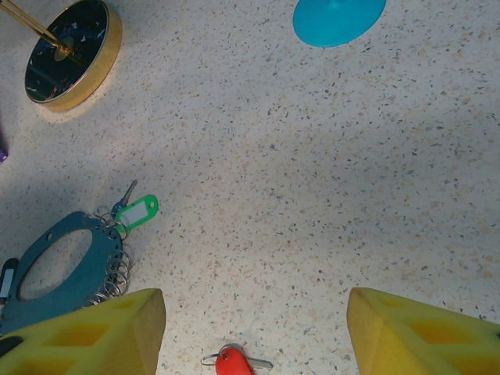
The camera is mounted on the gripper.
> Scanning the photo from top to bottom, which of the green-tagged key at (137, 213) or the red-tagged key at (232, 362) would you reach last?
the red-tagged key
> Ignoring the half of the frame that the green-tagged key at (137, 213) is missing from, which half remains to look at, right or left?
left
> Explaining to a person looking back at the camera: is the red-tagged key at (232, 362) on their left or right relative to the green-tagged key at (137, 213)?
left
